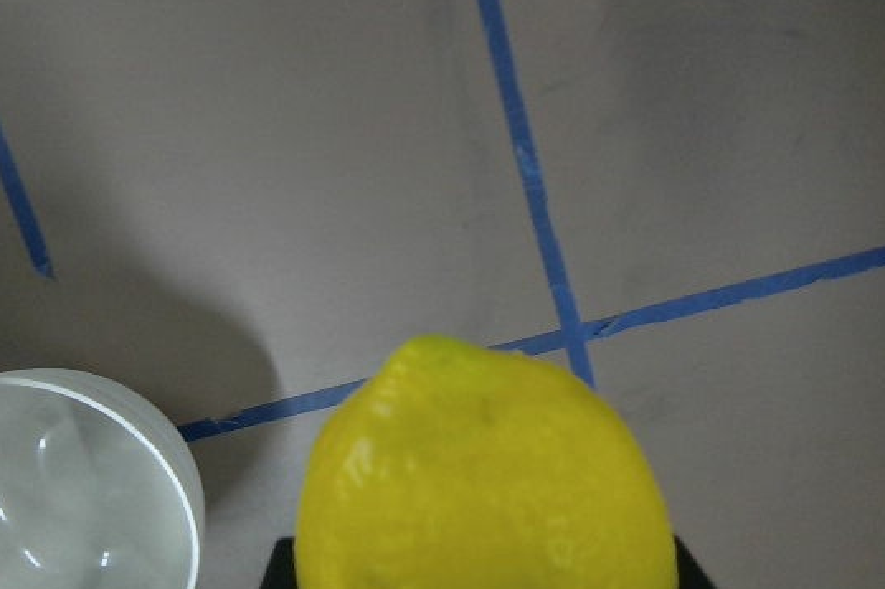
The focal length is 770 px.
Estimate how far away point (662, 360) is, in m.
0.386
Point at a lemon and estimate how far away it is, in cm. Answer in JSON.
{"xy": [484, 538], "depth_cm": 12.1}
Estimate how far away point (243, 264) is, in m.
0.378
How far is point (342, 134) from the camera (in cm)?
36.2
